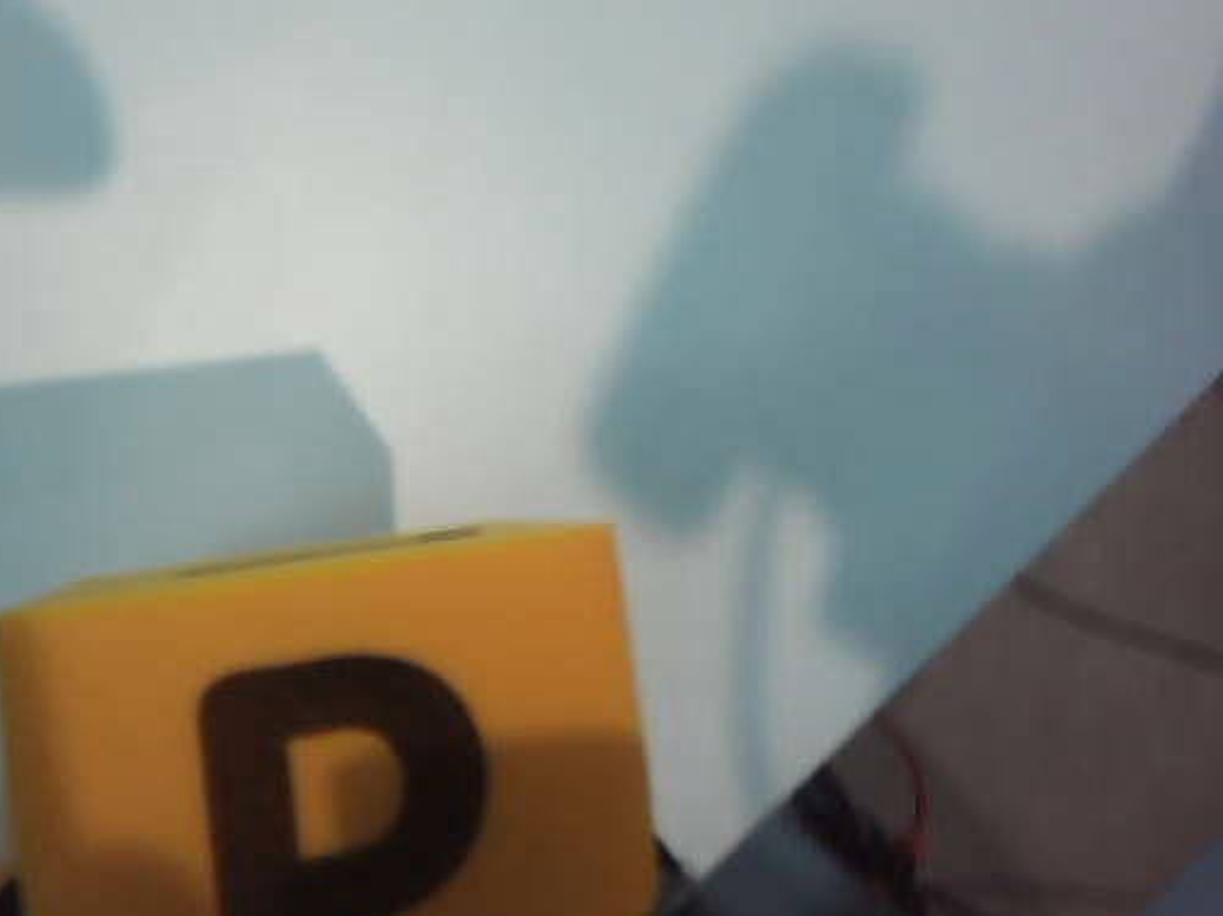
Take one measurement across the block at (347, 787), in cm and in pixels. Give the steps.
Physical size: about 5.0 cm
Endpoints: (16, 822), (642, 756)
Size in pixels = sqrt((642 - 16)^2 + (822 - 756)^2) = 629 px
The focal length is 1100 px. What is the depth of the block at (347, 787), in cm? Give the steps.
Distance = focal length * physical size / size in pixels = 1100 * 5.0 / 629 = 8.7 cm
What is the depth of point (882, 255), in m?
0.195
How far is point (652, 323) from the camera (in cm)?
18.4
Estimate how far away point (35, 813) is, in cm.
8.5
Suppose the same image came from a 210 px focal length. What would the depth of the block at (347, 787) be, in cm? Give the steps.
Distance = focal length * physical size / size in pixels = 210 * 5.0 / 629 = 1.7 cm
